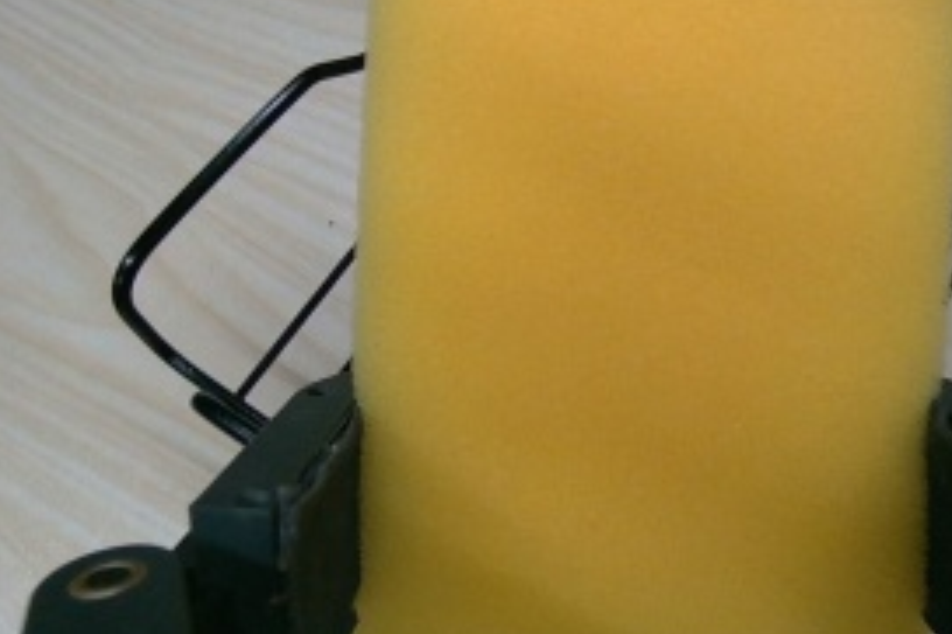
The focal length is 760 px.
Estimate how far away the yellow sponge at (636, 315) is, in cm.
8.9
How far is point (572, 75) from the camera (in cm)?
8.7
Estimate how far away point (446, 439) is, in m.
0.090
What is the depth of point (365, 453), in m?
0.091
